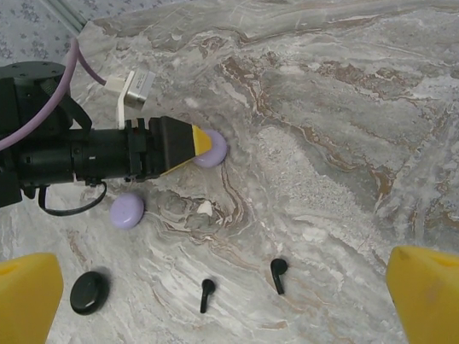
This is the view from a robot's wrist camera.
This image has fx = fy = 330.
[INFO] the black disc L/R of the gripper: left
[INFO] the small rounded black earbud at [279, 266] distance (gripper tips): 0.254 m
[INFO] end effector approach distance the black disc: 0.213 m
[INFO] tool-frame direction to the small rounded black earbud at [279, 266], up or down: down
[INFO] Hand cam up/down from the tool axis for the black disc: down
